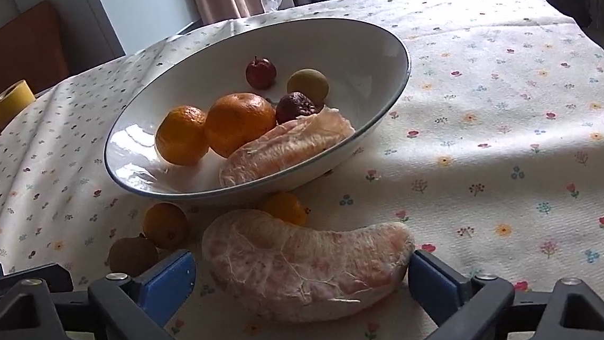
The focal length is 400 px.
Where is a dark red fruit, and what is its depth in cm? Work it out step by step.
Pixel: (295, 104)
Endpoints: (276, 111), (310, 101)
Size in pixels = √((310 − 276)² + (111 − 101)²) = 35 px
Real size ≈ 2.2 cm
Depth = focal length × real size ÷ size in pixels = 400 × 2.2 ÷ 35 = 25.1 cm
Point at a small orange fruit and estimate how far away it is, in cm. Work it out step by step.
Pixel: (239, 119)
Endpoints: (206, 138), (266, 101)
Size in pixels = √((266 − 206)² + (138 − 101)²) = 70 px
Real size ≈ 4.2 cm
Depth = focal length × real size ÷ size in pixels = 400 × 4.2 ÷ 70 = 24.0 cm
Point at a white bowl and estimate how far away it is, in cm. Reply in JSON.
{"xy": [365, 64], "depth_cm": 26.4}
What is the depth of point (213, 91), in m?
0.317
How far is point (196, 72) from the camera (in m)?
0.320
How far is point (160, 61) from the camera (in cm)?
43.6
